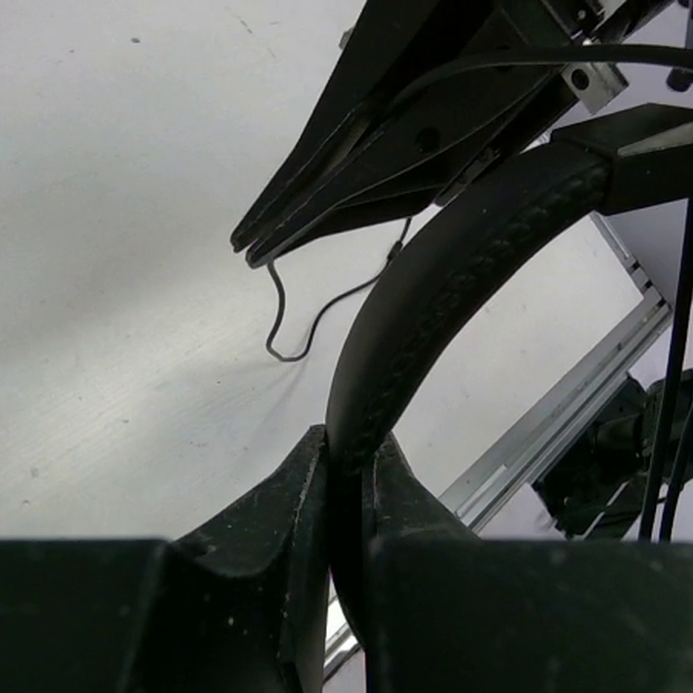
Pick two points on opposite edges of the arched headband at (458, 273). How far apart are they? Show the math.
Actual size ~ 6.7 cm
Edges: (327, 419), (573, 147)
Size in pixels = sqrt((573 - 327)**2 + (419 - 147)**2) = 367 px
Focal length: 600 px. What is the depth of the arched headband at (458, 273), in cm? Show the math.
Distance from the camera = focal length * actual size / size in pixels = 600 * 6.7 / 367 = 11.0 cm
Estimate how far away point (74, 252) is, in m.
0.449
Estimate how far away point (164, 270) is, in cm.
47.7
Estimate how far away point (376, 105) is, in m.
0.188
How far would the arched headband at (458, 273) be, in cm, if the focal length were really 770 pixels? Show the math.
Distance from the camera = focal length * actual size / size in pixels = 770 * 6.7 / 367 = 14.1 cm
